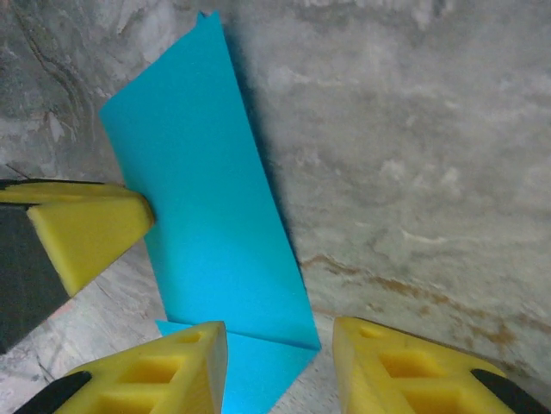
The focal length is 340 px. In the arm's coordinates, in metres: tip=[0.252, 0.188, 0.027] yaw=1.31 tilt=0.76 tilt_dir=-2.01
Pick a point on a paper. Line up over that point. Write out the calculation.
Paper: pixel (207, 207)
Going straight down, the gripper lands at: (308, 313)
Gap right in the picture ≈ -0.043 m
Gap up in the picture ≈ 0.026 m
Picture right, in the arm's axes = (cos(yaw), sin(yaw)) = (cos(1.31), sin(1.31)) = (0.258, 0.966)
Picture up, in the arm's axes = (-sin(yaw), cos(yaw)) = (-0.966, 0.258)
Move = gap right × picture right + gap up × picture up = -0.043 × (0.258, 0.966) + 0.026 × (-0.966, 0.258) = (-0.036, -0.035) m
New position = tip + move = (0.252, 0.188) + (-0.036, -0.035) = (0.216, 0.153) m
Distance to move = √((-0.036)² + (-0.035)²) = 0.050 m
Lined up before moving (within 0.02 m)? 0.050 ≥ 0.02, so no
